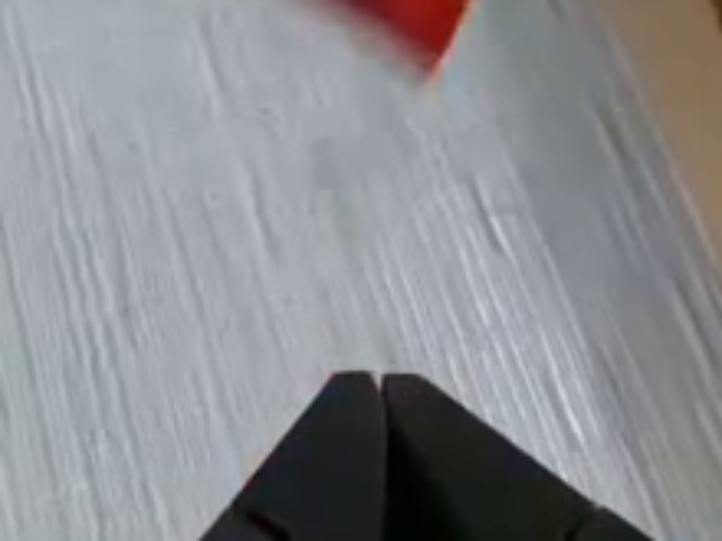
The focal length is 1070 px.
### How far is pixel [8, 90] from where the picture was taken, in centimeters? Number only.
28.7

### How far is pixel [287, 273] from where the picture was taken, in centimeters? Number only.
27.5

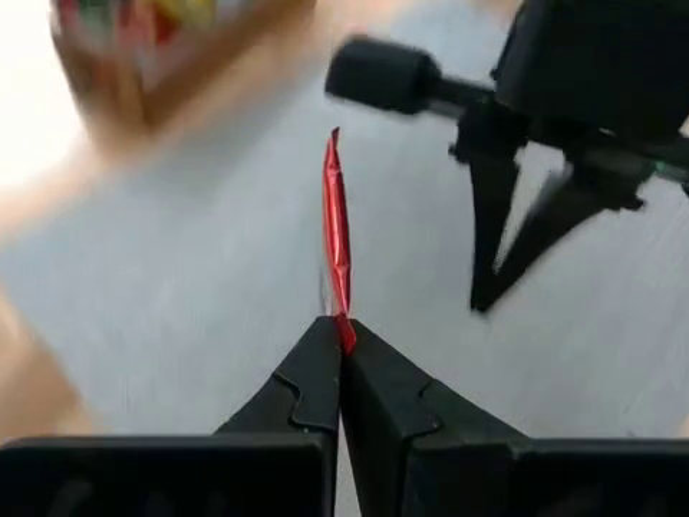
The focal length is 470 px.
### How far is pixel [640, 432] from where the picture was taken, in centimeters? Number only.
28.2

### How far is pixel [148, 378] from where the picture was taken, in centimeters? Number only.
24.2

